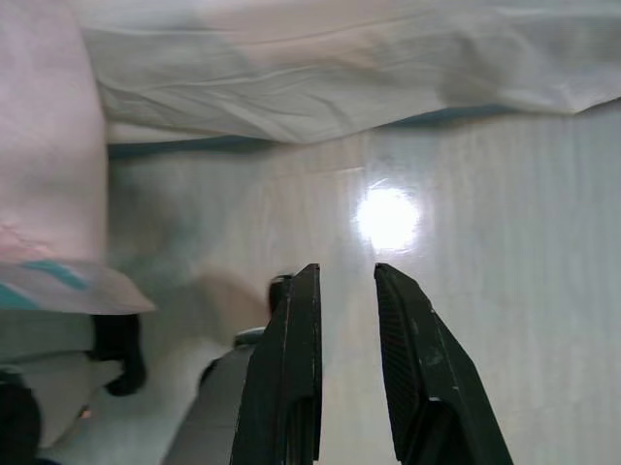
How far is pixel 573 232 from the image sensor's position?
62.1 cm

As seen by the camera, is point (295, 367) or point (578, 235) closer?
point (295, 367)

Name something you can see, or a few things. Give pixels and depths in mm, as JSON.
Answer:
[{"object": "glossy floor", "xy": [485, 243], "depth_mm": 613}]

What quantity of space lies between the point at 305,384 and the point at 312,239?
0.537 metres

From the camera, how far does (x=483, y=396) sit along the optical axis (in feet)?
0.222

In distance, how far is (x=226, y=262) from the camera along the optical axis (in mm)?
601

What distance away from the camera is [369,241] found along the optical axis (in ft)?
2.000

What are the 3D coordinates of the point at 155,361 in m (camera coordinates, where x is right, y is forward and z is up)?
(-0.243, 0.603, -0.204)

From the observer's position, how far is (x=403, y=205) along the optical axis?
1.984ft

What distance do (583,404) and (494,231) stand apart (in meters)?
0.322

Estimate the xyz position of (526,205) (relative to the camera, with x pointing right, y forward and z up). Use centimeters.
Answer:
(33.6, 61.4, 3.9)

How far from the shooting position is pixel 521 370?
0.627 metres

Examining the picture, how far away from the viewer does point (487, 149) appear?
1.989 feet

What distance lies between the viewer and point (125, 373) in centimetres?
56.3

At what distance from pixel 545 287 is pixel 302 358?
0.668 meters

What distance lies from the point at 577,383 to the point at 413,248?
0.350 meters

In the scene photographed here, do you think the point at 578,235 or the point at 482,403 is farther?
the point at 578,235
